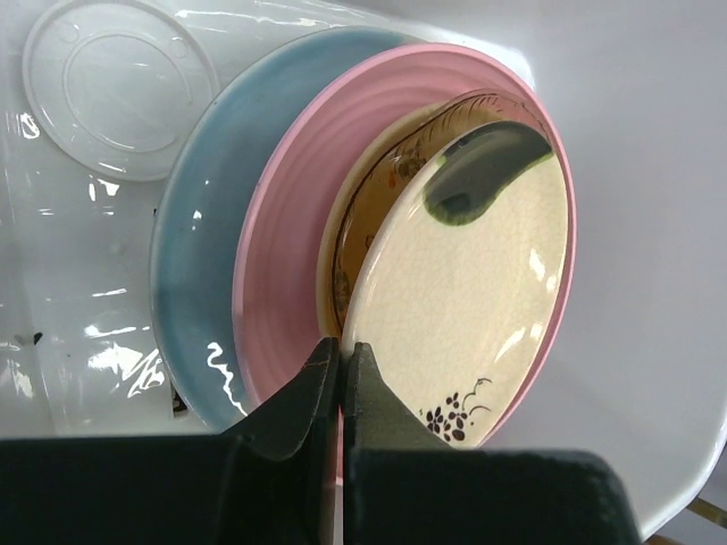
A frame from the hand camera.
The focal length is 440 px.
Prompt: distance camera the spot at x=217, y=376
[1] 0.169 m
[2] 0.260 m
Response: [1]

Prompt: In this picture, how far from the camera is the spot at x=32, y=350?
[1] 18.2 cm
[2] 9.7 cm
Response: [1]

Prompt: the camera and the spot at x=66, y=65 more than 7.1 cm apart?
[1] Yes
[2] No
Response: [1]

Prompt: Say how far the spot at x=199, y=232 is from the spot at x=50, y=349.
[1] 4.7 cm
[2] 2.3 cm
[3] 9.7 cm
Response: [3]

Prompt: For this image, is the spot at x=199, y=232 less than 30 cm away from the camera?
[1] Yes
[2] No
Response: [1]

